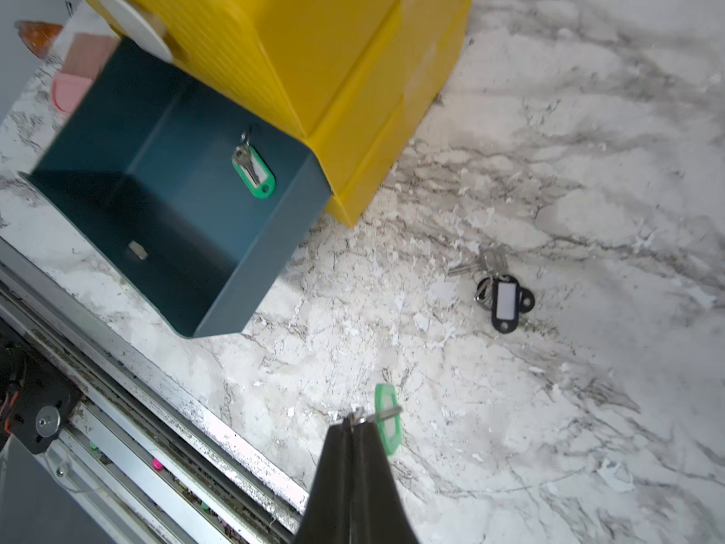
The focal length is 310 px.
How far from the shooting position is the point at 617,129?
0.990 feet

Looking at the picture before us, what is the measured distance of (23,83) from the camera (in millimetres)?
444

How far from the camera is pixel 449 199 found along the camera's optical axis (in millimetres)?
308

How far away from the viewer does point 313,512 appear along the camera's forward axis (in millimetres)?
63

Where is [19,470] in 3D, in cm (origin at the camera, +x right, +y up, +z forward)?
(-36.5, -19.6, 30.3)

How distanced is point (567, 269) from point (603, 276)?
1.11 inches

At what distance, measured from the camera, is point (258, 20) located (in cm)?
9.8

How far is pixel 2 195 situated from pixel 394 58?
0.532 meters

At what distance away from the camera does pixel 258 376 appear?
0.299m

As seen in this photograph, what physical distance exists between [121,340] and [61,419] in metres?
0.089

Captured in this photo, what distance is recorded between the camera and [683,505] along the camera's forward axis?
250mm

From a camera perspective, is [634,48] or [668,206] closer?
[668,206]

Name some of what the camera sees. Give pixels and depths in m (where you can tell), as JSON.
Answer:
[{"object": "teal drawer", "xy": [169, 225], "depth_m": 0.242}, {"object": "black-tagged keys", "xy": [502, 297], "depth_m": 0.282}, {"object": "green-tagged keys", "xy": [389, 424]}]

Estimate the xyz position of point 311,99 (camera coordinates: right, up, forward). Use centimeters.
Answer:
(-2.5, 7.7, 14.4)

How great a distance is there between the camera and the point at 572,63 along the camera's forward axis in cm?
31.8

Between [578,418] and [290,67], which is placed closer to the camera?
[290,67]

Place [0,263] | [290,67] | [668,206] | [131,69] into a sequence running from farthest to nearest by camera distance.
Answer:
[0,263], [668,206], [131,69], [290,67]

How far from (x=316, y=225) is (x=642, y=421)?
0.320 meters
